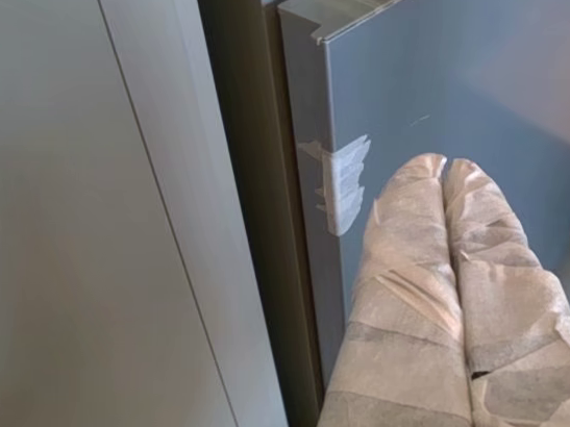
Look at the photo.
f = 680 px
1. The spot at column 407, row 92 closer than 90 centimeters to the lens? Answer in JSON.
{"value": true}
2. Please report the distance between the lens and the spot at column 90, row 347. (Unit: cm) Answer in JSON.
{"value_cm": 55.3}
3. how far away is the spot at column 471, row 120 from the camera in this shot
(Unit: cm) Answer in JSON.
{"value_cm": 65.6}
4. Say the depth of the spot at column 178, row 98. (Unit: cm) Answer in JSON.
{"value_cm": 49.2}
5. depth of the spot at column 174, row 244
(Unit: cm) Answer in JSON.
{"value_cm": 56.3}
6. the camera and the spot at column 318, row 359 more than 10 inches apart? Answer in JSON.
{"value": true}
